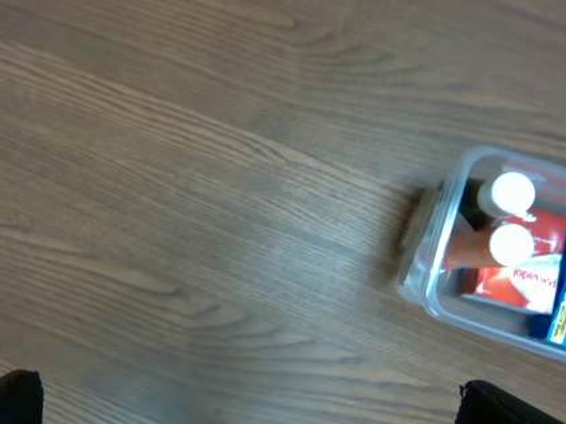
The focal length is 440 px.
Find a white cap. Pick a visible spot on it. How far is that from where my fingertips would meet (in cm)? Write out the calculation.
Where the fingertips would meet: pixel (244, 397), depth ≈ 9.5 cm
White cap: pixel (510, 242), depth ≈ 29.5 cm
Ahead = object depth − fingertip depth = 29.5 − 9.5 = 20.0 cm
Right of the fingertips ≈ 17.9 cm
Down from the fingertips ≈ -3.4 cm
Straight-line distance = √(ahead² + right² + down²) = √(20.0² + 17.9² + (-3.4)²) = 27.1 cm
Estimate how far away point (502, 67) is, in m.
0.421
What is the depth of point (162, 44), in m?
0.420
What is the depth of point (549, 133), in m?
0.417
